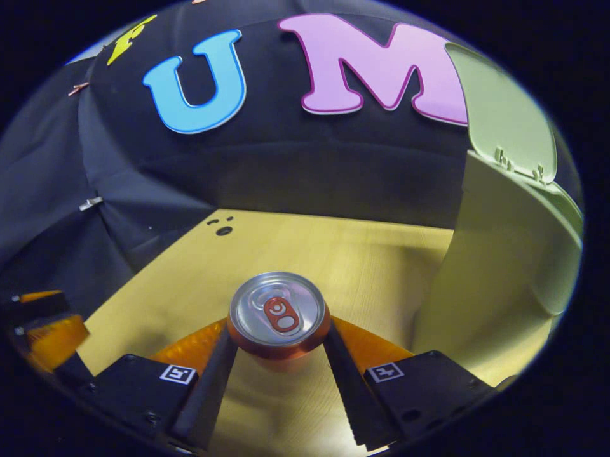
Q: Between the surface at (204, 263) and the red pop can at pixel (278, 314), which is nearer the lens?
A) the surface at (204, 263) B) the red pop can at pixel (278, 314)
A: B
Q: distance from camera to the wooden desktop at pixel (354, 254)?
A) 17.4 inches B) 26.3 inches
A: A
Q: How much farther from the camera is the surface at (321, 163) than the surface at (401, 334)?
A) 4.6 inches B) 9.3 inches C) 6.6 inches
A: C
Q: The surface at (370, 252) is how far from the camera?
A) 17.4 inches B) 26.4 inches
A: A
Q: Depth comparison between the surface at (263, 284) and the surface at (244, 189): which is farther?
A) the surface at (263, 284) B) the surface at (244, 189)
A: B
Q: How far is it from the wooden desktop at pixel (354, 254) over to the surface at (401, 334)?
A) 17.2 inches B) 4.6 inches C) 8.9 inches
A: C
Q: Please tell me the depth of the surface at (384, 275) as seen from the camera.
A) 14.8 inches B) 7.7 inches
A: A
